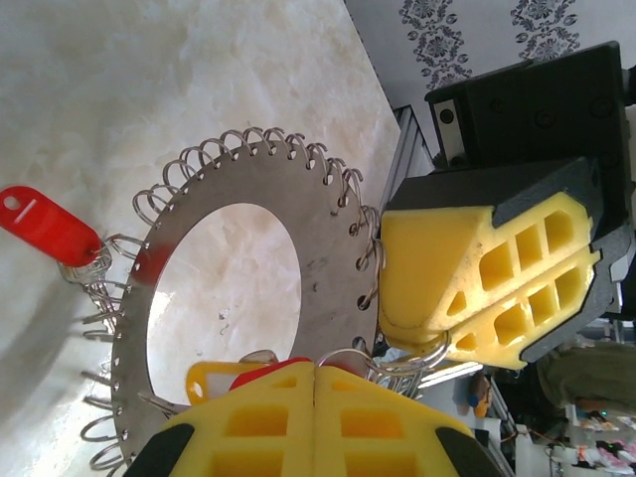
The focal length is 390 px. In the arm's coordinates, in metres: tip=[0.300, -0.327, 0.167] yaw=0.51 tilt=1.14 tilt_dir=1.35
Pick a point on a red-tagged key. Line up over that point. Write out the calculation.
Red-tagged key: pixel (46, 224)
Spot straight below the gripper: (44, 367)
Gap right in the image ≈ -0.013 m
Gap up in the image ≈ 0.065 m
Image right, in the arm's axes = (cos(yaw), sin(yaw)) = (cos(0.51), sin(0.51)) = (0.873, 0.488)
Image up, in the arm's axes = (-sin(yaw), cos(yaw)) = (-0.488, 0.873)
Move = gap right · image right + gap up · image up = -0.013 · (0.873, 0.488) + 0.065 · (-0.488, 0.873) = (-0.043, 0.050) m
Target = tip + move = (0.300, -0.327) + (-0.043, 0.050) = (0.257, -0.277) m
Length of the move = √((-0.043)² + 0.050²) = 0.066 m
Lined up to begin with (within 0.02 m)? 0.066 ≥ 0.02, so no
